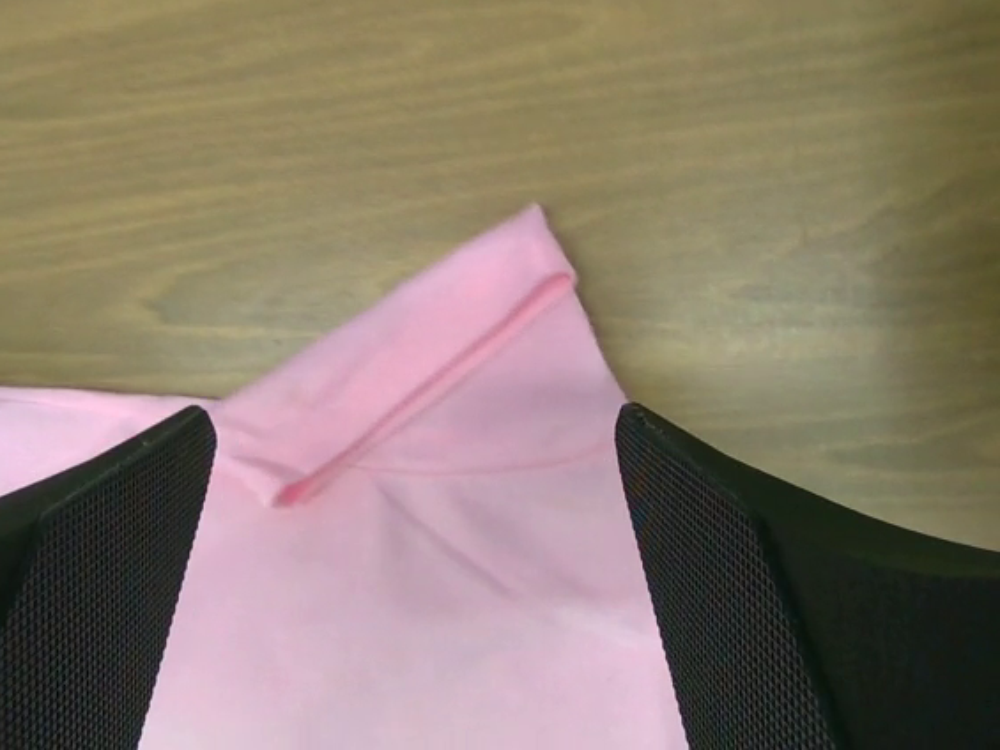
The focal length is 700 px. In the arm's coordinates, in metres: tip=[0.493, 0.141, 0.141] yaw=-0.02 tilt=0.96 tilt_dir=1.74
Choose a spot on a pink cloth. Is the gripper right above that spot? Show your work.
Pink cloth: at (416, 572)
Spot straight below the gripper: (501, 398)
Gap right in the picture ≈ -0.035 m
Gap up in the picture ≈ -0.068 m
Picture right, in the arm's axes = (cos(yaw), sin(yaw)) = (cos(-0.02), sin(-0.02)) = (1.000, -0.020)
Picture up, in the arm's axes = (-sin(yaw), cos(yaw)) = (0.020, 1.000)
Move = gap right × picture right + gap up × picture up = -0.035 × (1.000, -0.020) + (-0.068) × (0.020, 1.000) = (-0.036, -0.067) m
Target = tip + move = (0.493, 0.141) + (-0.036, -0.067) = (0.457, 0.074) m
Distance to move = √((-0.036)² + (-0.067)²) = 0.076 m
Lined up (within 0.02 m)? 0.076 ≥ 0.02, so no
